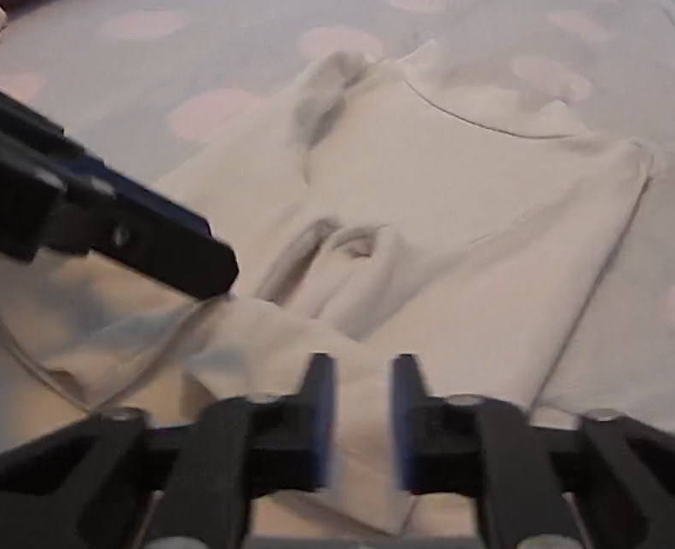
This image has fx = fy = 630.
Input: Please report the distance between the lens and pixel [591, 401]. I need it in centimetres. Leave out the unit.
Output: 25.9
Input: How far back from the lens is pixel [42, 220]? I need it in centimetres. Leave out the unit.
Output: 12.9
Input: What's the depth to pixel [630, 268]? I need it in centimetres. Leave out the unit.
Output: 32.5
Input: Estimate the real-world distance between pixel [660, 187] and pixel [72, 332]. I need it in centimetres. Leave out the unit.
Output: 35.9
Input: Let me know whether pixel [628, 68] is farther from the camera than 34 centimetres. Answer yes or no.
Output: Yes.
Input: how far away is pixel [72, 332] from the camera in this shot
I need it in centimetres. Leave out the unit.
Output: 22.7
